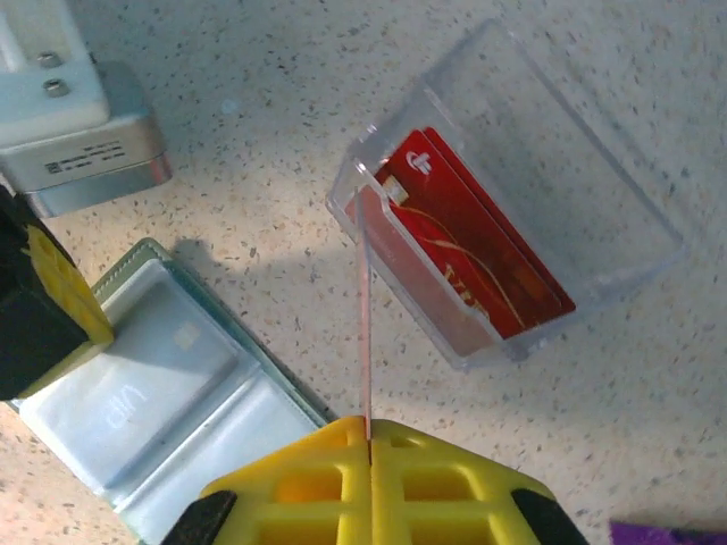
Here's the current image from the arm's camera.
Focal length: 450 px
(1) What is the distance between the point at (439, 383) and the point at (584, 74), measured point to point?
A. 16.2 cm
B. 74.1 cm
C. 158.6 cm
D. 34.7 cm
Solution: A
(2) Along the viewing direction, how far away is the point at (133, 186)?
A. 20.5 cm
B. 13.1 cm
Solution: B
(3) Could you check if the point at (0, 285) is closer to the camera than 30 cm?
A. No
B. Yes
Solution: B
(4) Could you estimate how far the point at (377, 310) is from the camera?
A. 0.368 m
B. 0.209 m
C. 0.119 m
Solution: B
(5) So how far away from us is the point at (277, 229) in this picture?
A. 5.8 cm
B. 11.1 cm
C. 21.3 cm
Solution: C
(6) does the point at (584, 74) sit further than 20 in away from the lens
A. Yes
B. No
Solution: B
